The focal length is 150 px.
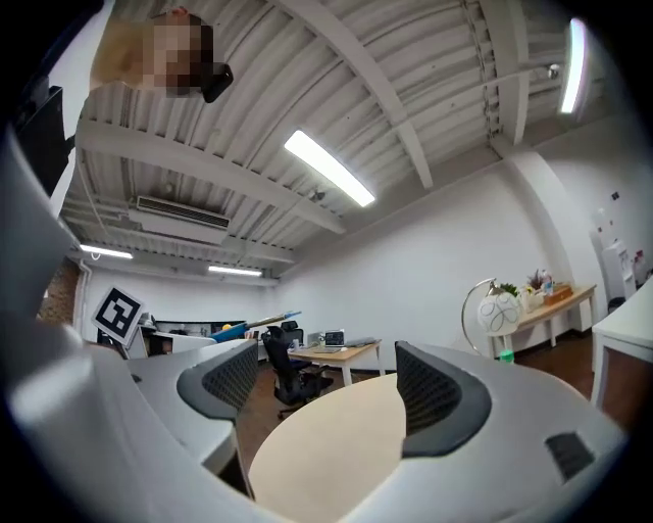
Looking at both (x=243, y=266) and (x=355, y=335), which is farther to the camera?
(x=243, y=266)

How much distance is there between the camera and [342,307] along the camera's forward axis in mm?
3072

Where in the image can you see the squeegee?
[251, 325]

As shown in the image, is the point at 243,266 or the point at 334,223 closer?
the point at 334,223

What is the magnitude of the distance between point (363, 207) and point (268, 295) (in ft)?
13.408

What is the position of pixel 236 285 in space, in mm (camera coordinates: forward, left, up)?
(4534, 2983, -761)

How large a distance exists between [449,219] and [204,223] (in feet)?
12.346

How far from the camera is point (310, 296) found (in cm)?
369.6

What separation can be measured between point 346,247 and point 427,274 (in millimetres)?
1613

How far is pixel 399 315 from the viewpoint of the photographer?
2318mm

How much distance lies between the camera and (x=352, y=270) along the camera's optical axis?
118.33 inches

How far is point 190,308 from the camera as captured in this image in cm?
335.0

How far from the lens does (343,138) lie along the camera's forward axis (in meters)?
1.592

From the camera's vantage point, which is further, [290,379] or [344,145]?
[344,145]

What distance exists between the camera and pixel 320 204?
8.830 feet

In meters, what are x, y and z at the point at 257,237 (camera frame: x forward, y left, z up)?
(3.283, 1.599, 0.553)

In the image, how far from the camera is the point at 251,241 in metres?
3.336

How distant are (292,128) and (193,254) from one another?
391.9cm
